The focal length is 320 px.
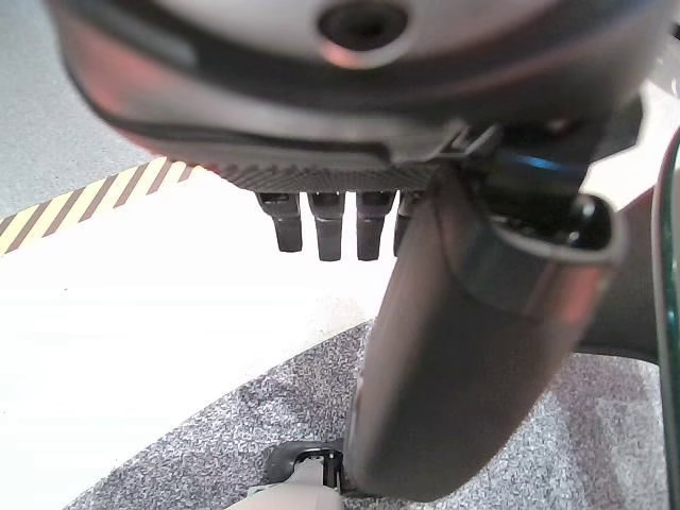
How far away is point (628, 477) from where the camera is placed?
0.445 metres

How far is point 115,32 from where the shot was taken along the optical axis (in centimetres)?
4.4

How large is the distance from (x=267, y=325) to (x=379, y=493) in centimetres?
43.6

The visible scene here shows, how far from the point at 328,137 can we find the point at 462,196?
25mm

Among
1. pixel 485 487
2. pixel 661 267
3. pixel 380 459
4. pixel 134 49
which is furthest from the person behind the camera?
pixel 485 487

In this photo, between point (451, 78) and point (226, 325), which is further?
point (226, 325)

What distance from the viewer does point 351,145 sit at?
5.6cm

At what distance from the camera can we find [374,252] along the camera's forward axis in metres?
0.191

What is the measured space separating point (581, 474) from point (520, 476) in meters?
0.090

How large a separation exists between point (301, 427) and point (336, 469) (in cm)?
7.7

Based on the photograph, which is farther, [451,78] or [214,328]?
[214,328]

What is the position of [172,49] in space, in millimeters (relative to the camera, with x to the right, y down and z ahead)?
(-25, -31, 45)

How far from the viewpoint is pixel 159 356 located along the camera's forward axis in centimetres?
47.2

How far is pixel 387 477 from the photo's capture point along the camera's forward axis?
77 millimetres

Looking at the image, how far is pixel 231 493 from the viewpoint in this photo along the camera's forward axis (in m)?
0.407

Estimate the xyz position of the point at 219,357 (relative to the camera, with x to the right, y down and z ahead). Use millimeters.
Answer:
(-198, 131, 474)

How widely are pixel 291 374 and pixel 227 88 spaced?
0.462 m

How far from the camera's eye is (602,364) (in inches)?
20.22

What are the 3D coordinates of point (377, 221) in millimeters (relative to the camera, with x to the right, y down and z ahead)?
(12, -24, 162)

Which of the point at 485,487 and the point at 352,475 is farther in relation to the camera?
the point at 485,487

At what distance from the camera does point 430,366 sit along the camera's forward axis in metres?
0.055

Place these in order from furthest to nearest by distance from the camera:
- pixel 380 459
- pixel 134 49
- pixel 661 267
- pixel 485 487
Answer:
pixel 485 487
pixel 661 267
pixel 380 459
pixel 134 49

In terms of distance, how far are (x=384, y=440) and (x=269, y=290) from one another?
474 mm
